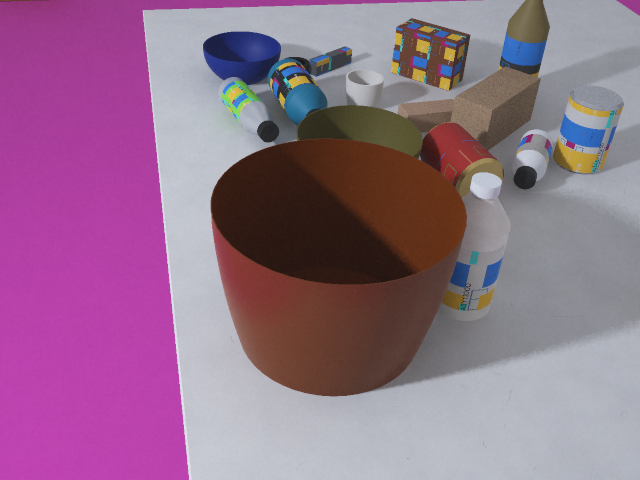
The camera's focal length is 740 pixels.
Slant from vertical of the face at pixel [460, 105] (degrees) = 1
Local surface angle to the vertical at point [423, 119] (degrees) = 1
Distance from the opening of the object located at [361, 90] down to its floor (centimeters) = 4.8
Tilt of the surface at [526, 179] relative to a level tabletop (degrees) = 90
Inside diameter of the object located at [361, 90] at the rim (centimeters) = 5.6
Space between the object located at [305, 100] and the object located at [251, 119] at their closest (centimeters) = 2.5
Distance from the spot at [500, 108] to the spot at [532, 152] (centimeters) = 9.7
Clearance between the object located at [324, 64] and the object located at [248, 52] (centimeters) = 5.4
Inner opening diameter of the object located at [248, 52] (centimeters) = 12.8
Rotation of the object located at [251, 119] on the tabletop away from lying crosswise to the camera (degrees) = 63
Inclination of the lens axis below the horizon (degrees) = 37
